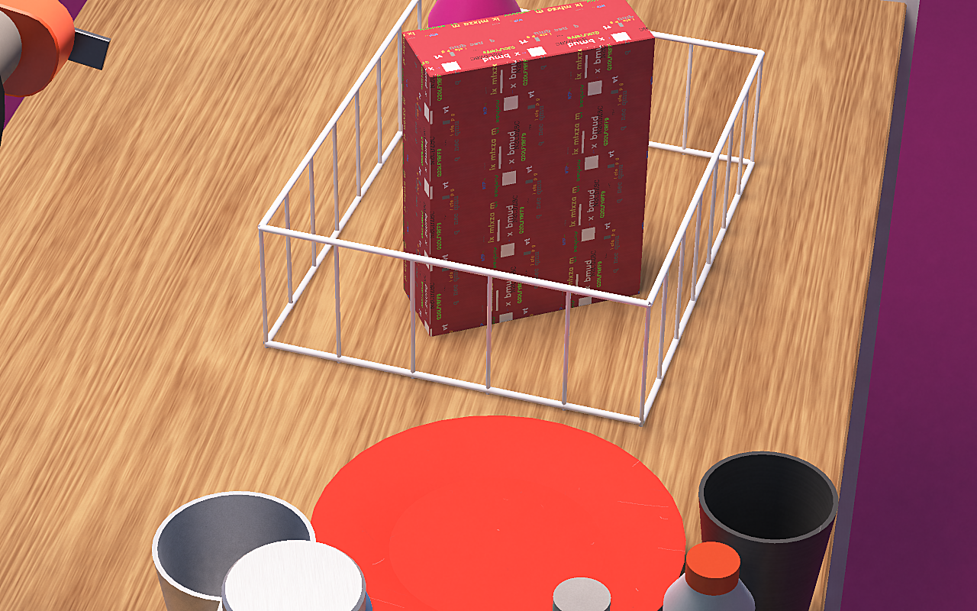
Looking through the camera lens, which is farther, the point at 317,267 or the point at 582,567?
the point at 317,267

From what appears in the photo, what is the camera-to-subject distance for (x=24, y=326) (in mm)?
1778

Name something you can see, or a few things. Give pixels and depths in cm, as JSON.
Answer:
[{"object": "box", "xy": [525, 159], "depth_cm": 171.3}]

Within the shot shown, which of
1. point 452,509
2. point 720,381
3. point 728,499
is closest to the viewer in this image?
point 728,499

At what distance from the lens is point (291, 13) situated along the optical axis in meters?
2.12

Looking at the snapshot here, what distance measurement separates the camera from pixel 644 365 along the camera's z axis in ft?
5.47

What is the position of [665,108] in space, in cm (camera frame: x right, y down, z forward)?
(13.8, -15.3, 201.3)

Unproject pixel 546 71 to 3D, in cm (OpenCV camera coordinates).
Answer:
(3.7, -15.2, 167.7)

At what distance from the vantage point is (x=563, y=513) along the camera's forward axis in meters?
1.62

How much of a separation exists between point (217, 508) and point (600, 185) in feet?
1.32

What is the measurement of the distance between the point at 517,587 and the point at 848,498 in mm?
963

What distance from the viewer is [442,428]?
5.487 feet

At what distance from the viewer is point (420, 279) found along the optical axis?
1.77 metres

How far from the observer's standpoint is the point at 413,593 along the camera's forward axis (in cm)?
156.2

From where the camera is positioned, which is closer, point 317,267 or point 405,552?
point 405,552

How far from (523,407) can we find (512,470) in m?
0.07

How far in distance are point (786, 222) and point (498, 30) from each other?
31.2 cm

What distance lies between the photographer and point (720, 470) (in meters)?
1.51
